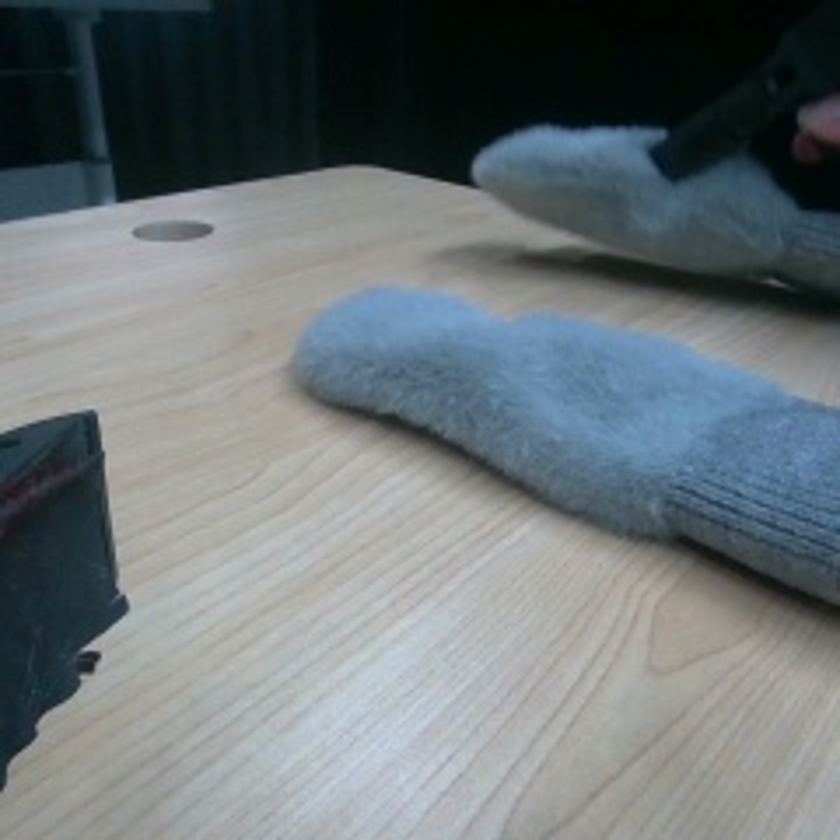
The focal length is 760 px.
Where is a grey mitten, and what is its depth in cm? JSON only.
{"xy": [719, 222], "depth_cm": 37.6}
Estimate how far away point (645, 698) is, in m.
0.17
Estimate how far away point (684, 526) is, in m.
0.21
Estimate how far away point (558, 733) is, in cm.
15.9
